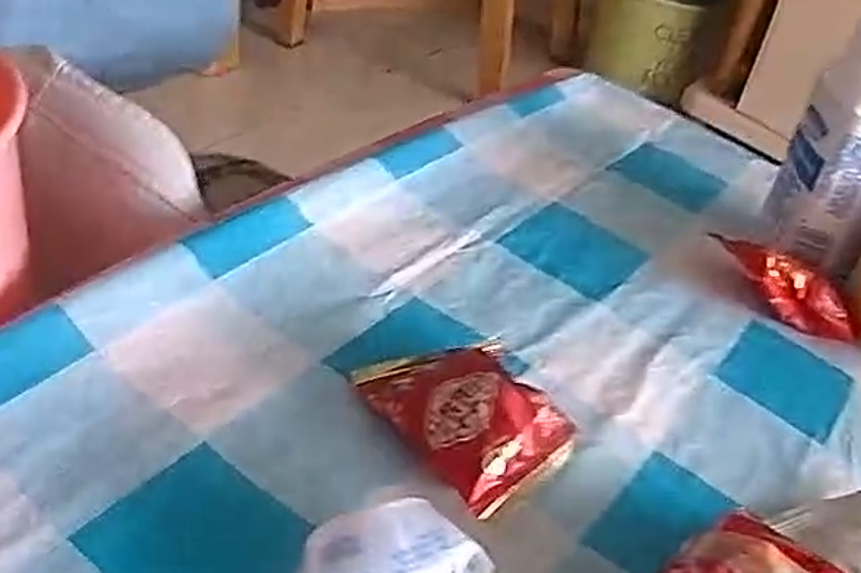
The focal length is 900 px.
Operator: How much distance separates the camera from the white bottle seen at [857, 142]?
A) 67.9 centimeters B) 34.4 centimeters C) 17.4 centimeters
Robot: B) 34.4 centimeters
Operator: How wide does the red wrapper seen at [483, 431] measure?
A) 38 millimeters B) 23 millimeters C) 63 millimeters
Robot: A) 38 millimeters
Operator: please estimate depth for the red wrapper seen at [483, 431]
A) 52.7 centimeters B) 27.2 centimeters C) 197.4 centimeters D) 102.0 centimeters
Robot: B) 27.2 centimeters
